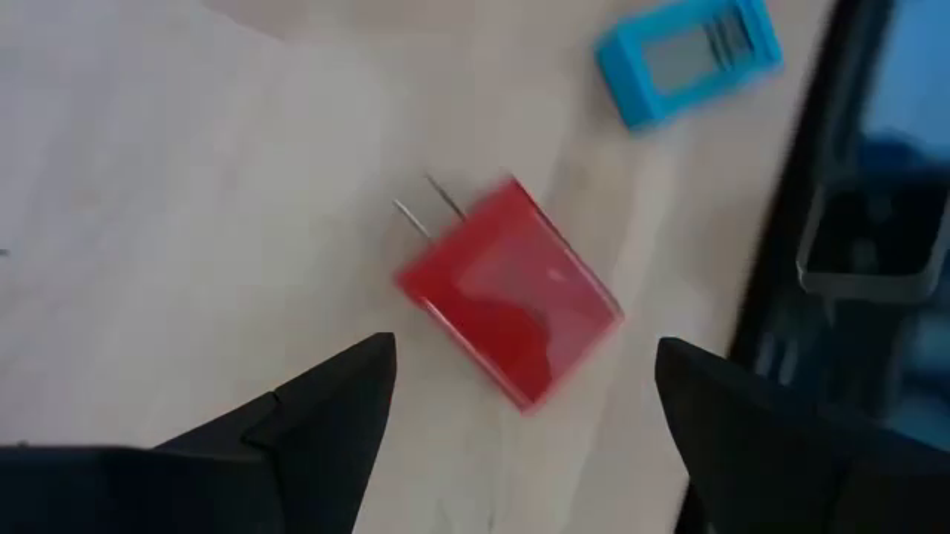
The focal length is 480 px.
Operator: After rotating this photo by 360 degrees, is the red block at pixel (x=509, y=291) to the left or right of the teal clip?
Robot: left
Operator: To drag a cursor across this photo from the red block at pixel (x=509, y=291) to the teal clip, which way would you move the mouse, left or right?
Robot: right
